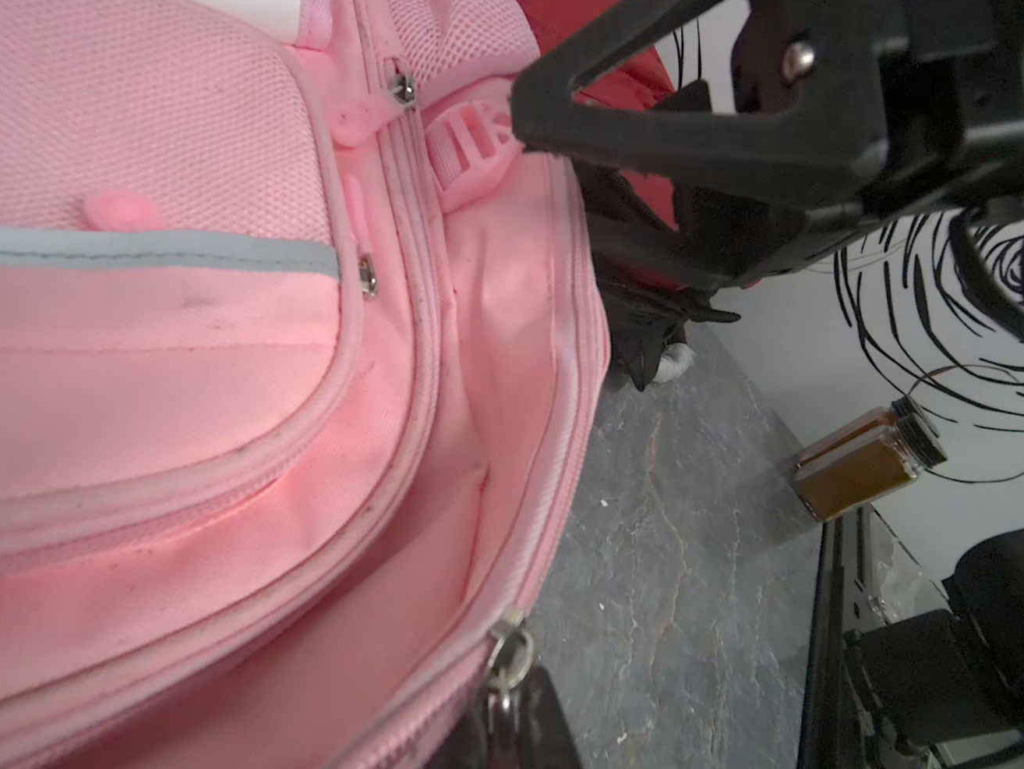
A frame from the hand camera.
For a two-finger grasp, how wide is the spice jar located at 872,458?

~0.064 metres.

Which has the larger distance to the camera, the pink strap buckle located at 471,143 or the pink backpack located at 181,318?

The pink strap buckle.

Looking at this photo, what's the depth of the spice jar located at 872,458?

~0.426 metres.

